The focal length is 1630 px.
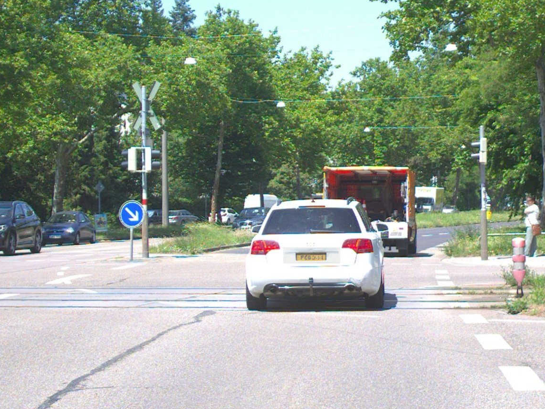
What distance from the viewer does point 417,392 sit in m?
11.8

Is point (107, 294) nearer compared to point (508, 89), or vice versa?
point (107, 294)

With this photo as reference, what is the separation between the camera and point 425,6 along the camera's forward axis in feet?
168

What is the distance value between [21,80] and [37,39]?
4.07 m

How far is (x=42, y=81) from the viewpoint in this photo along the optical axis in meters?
78.8

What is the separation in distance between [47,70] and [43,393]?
186ft

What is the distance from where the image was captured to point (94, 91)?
260 feet

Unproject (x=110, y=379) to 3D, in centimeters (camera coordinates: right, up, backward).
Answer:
(-128, -138, -1296)

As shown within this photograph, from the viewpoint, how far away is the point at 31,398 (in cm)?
1188

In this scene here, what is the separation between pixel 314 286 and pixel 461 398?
820 cm

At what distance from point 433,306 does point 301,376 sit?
871cm

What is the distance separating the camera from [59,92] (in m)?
73.2

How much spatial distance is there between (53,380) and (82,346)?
287 cm

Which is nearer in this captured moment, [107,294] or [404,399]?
[404,399]

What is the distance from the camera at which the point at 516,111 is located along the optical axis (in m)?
59.8

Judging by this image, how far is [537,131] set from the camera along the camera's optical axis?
60726mm

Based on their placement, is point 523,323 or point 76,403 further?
point 523,323

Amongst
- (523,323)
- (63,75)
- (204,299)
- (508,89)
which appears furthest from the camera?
(63,75)

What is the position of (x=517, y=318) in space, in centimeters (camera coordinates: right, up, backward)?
(282, -130, -1871)

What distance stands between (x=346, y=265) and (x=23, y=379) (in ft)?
23.3

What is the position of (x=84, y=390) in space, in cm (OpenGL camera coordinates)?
(-143, -141, -1246)

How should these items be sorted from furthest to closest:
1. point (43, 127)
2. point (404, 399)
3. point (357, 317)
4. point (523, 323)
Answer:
point (43, 127) > point (357, 317) > point (523, 323) > point (404, 399)

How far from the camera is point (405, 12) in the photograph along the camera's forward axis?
52819 mm
